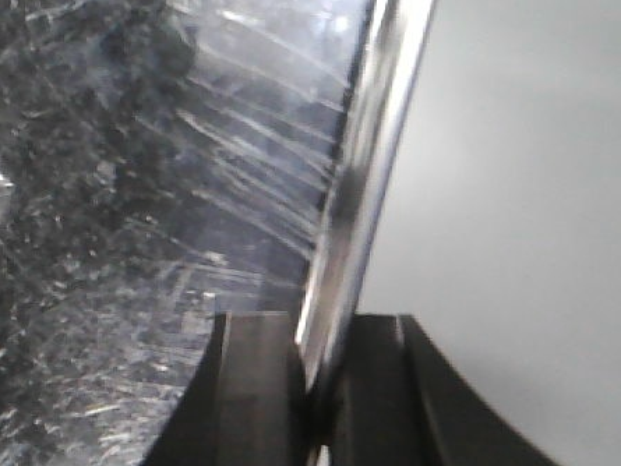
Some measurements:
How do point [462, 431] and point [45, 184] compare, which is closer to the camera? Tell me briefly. Going with point [462, 431].
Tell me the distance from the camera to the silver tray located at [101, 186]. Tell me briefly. About 15.6cm.
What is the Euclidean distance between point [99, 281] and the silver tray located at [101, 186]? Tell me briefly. Straight line: 2.1cm.
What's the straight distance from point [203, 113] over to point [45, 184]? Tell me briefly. Approximately 3.9cm.
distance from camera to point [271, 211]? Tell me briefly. Close to 15.8cm.
